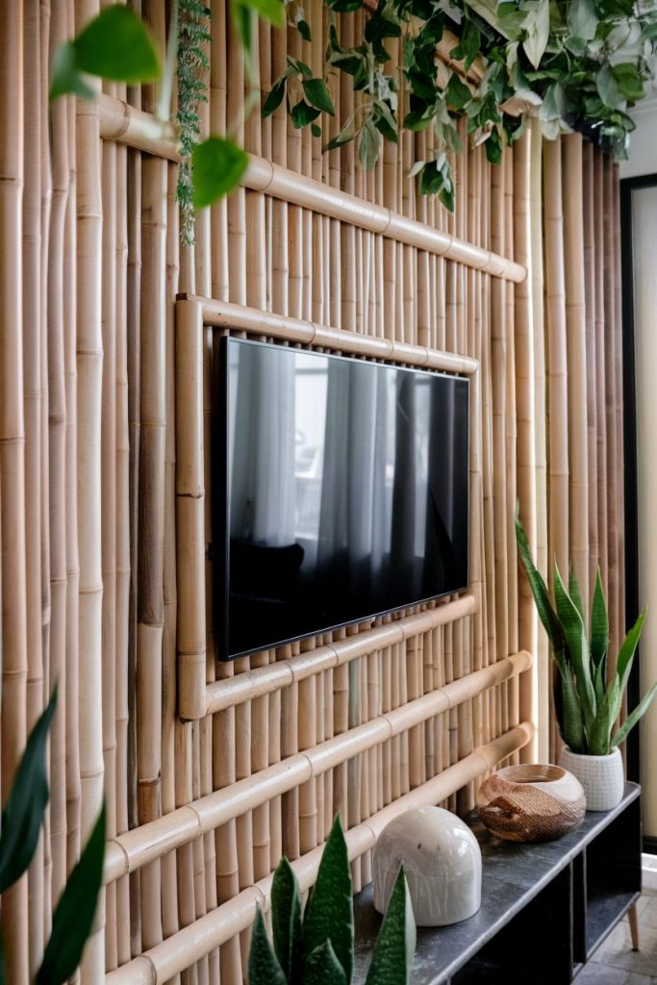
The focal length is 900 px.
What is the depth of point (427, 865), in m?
1.974
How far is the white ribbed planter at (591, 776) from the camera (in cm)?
268.6
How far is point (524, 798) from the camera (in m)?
2.381
